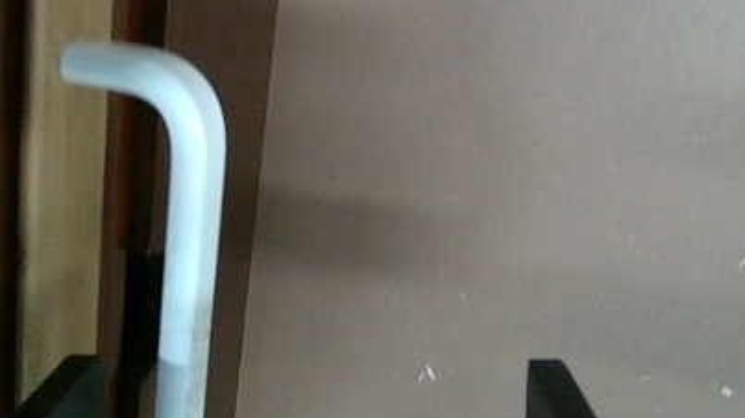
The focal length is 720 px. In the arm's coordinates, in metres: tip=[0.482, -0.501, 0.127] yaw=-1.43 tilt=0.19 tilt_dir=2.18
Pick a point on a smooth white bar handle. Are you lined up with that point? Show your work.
Smooth white bar handle: pixel (152, 74)
Going straight down, the gripper lands at: (392, 215)
Offset right in the image ≈ -0.026 m
Offset up in the image ≈ 0.076 m
Image right, in the arm's axes = (cos(yaw), sin(yaw)) = (cos(-1.43), sin(-1.43)) = (0.140, -0.990)
Image up, in the arm's axes = (-sin(yaw), cos(yaw)) = (0.990, 0.140)
Move = offset right * image right + offset up * image up = -0.026 * (0.140, -0.990) + 0.076 * (0.990, 0.140) = (0.072, 0.036) m
New position = tip + move = (0.482, -0.501) + (0.072, 0.036) = (0.554, -0.465) m
Length of the move = sqrt(0.072^2 + 0.036^2) = 0.080 m
Lined up (within 0.02 m)? 0.080 >= 0.02, so no
